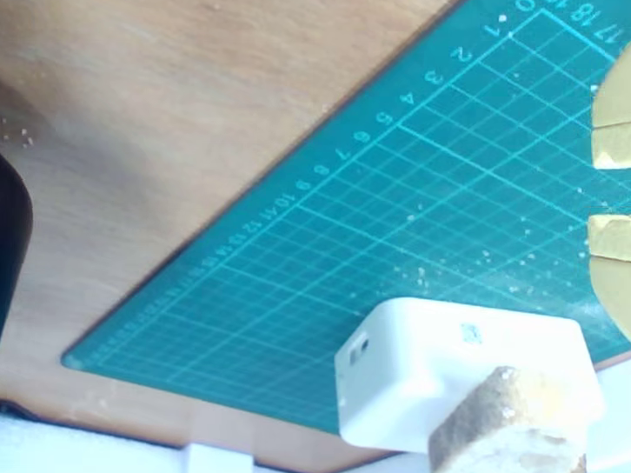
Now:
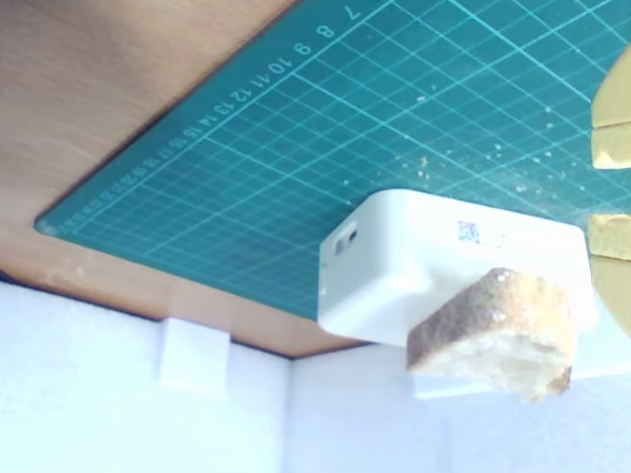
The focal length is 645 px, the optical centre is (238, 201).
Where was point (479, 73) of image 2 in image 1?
[458, 193]
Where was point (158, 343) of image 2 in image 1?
[182, 472]
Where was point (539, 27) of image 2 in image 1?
[502, 153]
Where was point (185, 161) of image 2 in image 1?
[204, 288]
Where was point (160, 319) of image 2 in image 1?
[181, 446]
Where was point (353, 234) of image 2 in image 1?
[365, 343]
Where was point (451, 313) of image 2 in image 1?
[465, 414]
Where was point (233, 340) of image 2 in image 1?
[256, 463]
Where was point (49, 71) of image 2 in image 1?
[82, 221]
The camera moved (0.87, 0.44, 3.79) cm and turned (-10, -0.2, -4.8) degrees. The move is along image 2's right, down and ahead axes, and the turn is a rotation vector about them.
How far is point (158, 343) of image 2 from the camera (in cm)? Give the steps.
Match in image 1: (182, 472)
Lens distortion: small
Corrected for the turn = (182, 472) rotated by (10, 0.2, 4.8) degrees = (171, 342)
Disparity in x = 171 − 158 = 13 px
Pixels from centre = 171 − 238 = -67 px
Depth = (focal length × move right − pixels from centre × move ahead) / disparity = (645 × 0.87 − (-67) × 3.79) / 13 = (561.15 − (-253.93)) / 13 = 815.08 / 13 = 62.7 cm
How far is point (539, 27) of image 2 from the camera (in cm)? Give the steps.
Match in image 1: (502, 153)
Lens distortion: small
Corrected for the turn = (502, 153) rotated by (10, 0.2, 4.8) degrees = (519, 60)
Disparity in y = 60 − 27 = 33 px
Pixels from centre = 60 − 201 = -141 px
Depth = (focal length × move down − pixels from centre × move ahead) / disparity = (645 × 0.44 − (-141) × 3.79) / 33 = (283.8 − (-534.39)) / 33 = 818.19 / 33 = 24.8 cm
